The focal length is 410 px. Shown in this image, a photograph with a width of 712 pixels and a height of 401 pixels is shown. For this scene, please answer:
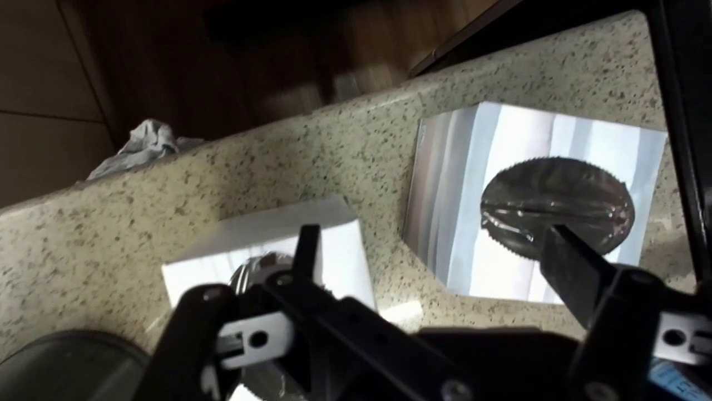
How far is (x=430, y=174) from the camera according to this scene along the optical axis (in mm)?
306

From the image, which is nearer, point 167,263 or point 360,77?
point 167,263

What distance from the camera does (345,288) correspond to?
23.6cm

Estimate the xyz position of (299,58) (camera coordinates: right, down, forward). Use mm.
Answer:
(-169, -407, 1161)

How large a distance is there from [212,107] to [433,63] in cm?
62.0

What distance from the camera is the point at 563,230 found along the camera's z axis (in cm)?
15.2

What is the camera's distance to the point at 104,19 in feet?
3.577

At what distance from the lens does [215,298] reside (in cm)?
10.6

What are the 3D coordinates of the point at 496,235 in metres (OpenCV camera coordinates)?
(0.082, 0.021, 0.244)

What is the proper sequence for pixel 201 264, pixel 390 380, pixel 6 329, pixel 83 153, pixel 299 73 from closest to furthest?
pixel 390 380 → pixel 201 264 → pixel 6 329 → pixel 83 153 → pixel 299 73

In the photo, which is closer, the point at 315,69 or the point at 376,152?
the point at 376,152

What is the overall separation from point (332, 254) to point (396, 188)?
15.0 centimetres

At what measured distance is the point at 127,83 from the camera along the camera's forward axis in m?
1.119

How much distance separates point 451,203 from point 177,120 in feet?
3.551

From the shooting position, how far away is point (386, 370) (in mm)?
75

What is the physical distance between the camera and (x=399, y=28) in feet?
3.861

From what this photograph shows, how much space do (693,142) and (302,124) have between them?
1.158 ft
